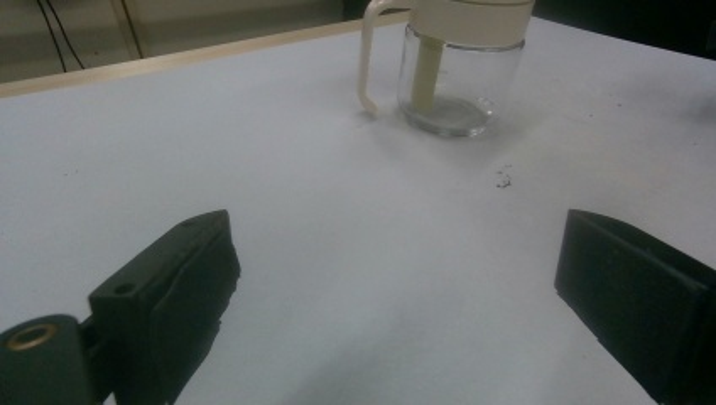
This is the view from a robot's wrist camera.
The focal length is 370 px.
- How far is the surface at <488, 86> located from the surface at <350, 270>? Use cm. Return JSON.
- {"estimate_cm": 16.6}
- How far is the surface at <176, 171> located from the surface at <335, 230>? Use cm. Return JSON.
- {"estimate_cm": 11.4}
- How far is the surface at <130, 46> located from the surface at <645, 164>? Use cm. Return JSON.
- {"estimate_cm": 150.4}
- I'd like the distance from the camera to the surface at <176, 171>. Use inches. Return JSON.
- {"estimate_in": 9.2}
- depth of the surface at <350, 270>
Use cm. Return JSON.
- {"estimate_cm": 18.0}
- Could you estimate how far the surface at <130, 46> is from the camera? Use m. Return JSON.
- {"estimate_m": 1.265}
